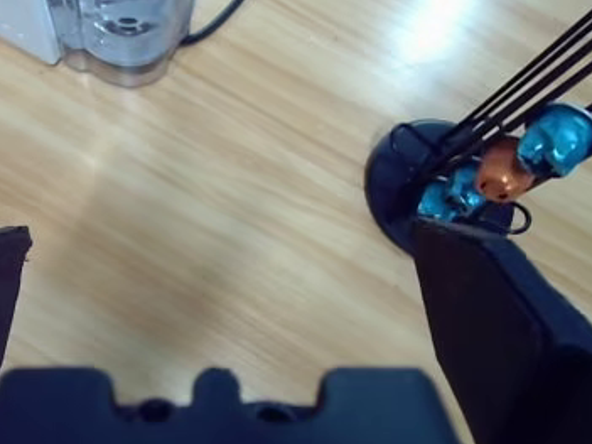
> Please report the distance between the lens and the spot at (x=262, y=31).
roughly 39.3 cm
> Camera-wise, the spot at (x=245, y=188) or the spot at (x=555, y=161), which is closer?
the spot at (x=555, y=161)
> how far between the spot at (x=262, y=31) and the spot at (x=245, y=188)
roughly 12.9 cm
> Quick one: depth of the spot at (x=186, y=203)?
roughly 33.3 cm
> How far is the spot at (x=586, y=200) from me, looking through this camera?
roughly 42.4 cm
> What's the depth to the spot at (x=356, y=201)?
roughly 37.0 cm
> Is the spot at (x=91, y=181) less than 55 cm from the camera? Reply YES or NO.
YES
